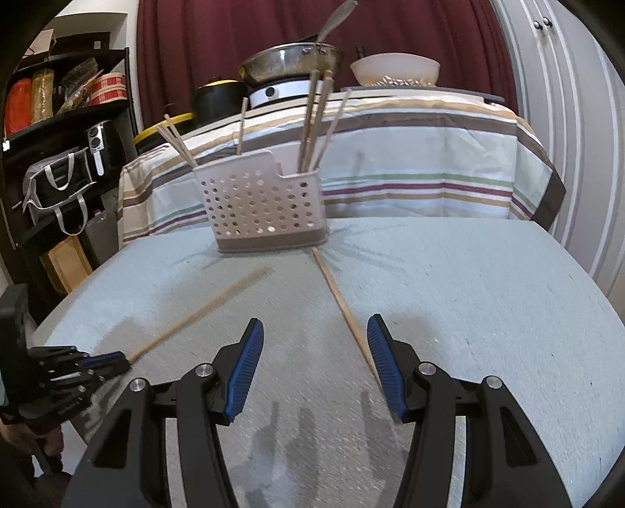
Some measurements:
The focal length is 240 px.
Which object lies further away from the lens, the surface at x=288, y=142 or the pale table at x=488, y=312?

the surface at x=288, y=142

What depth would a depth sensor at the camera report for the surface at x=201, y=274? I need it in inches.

12.8 inches

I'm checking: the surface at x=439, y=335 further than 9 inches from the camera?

nope

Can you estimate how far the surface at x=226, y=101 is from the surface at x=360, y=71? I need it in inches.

17.4 inches

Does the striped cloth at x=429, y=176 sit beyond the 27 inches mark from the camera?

nope

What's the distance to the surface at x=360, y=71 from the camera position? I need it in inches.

17.5 inches

